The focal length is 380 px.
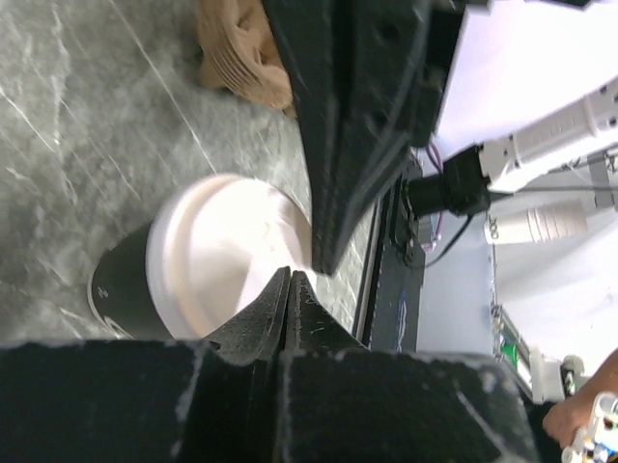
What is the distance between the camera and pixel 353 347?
0.247ft

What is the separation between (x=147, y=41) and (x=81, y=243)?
0.545 feet

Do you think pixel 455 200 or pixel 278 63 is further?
pixel 455 200

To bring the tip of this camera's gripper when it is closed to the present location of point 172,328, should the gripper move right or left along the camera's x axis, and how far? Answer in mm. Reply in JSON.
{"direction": "left", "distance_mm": 47}

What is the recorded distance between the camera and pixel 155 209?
267 mm

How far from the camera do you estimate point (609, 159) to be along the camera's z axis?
773 millimetres

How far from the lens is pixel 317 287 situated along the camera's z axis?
1.285ft

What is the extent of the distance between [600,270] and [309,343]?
4.769 feet

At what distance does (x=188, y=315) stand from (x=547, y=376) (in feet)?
3.729

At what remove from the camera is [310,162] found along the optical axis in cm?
16.0

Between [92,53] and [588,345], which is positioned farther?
[588,345]

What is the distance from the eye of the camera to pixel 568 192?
2.856 feet

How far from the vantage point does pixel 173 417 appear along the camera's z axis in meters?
0.031

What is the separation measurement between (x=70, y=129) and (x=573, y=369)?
1.209 meters

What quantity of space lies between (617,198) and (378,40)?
0.942 m

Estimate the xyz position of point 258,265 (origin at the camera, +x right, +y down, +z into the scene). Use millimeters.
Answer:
(-22, 14, 169)

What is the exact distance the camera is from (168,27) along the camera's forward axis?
306mm

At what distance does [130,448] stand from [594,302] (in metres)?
1.719

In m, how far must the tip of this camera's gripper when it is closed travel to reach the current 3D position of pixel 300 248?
0.043

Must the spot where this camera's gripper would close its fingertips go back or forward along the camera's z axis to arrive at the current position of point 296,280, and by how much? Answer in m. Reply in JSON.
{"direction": "back", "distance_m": 0.021}

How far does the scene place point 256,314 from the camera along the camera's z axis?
0.316 feet

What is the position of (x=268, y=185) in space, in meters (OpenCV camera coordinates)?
(-0.018, -0.023, 0.180)

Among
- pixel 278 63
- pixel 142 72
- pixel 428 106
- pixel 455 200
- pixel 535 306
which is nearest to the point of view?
pixel 428 106

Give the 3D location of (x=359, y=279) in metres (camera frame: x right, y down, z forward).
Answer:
(0.063, 0.055, 0.461)

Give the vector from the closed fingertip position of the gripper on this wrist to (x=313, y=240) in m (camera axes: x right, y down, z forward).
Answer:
(0.009, -0.015, 0.027)

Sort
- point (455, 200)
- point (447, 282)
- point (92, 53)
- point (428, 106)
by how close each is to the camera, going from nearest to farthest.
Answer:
point (428, 106) → point (92, 53) → point (455, 200) → point (447, 282)

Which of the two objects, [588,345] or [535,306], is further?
[588,345]
